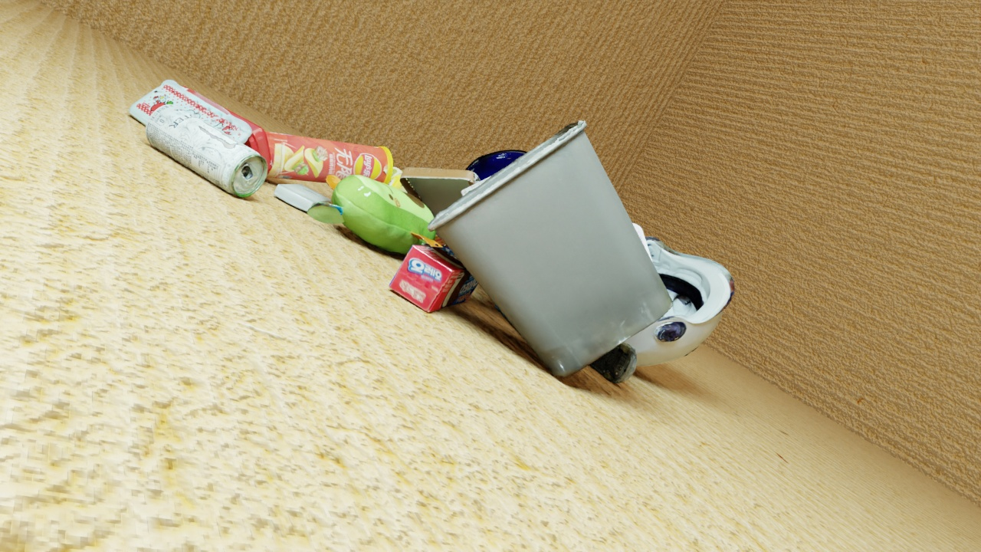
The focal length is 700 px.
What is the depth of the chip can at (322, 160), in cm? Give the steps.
Edges: (270, 153), (394, 168)
True size across the line of sight ≈ 19.6 cm
Size in the image = √((394 - 270)² + (168 - 153)²) = 125 px
Depth = focal length · true size / size in the image = 700 · 19.6 / 125 = 109.8 cm
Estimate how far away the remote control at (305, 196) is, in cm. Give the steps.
Edges: (273, 191), (330, 199)
True size across the line of sight ≈ 8.2 cm
Size in the image = √((330 - 273)² + (199 - 191)²) = 58 px
Depth = focal length · true size / size in the image = 700 · 8.2 / 58 = 99.0 cm
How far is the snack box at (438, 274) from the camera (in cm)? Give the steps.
Edges: (405, 256), (470, 297)
True size across the line of sight ≈ 9.2 cm
Size in the image = √((470 - 405)² + (297 - 256)²) = 77 px
Depth = focal length · true size / size in the image = 700 · 9.2 / 77 = 83.6 cm
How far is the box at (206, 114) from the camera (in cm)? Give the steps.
Edges: (130, 106), (271, 156)
True size across the line of sight ≈ 21.0 cm
Size in the image = √((271 - 130)² + (156 - 106)²) = 150 px
Depth = focal length · true size / size in the image = 700 · 21.0 / 150 = 98.0 cm
